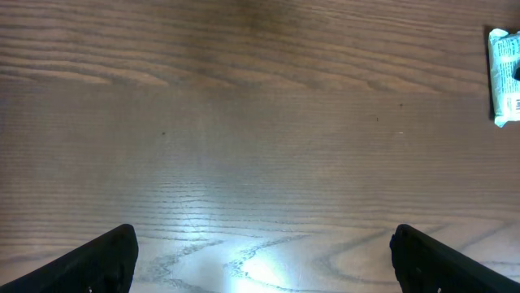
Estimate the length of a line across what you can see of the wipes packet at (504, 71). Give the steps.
Actual size ~ 12.5 cm
Edges: (504, 30), (504, 124)
Size in the image = 124 - 30 = 94 px
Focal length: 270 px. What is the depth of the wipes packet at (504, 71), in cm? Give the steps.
Distance from the camera = focal length * actual size / size in the image = 270 * 12.5 / 94 = 35.9 cm
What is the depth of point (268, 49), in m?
0.312
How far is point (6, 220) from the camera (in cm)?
28.1
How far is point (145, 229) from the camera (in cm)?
30.3
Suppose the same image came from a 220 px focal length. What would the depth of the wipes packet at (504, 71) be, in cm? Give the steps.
Distance from the camera = focal length * actual size / size in the image = 220 * 12.5 / 94 = 29.3 cm
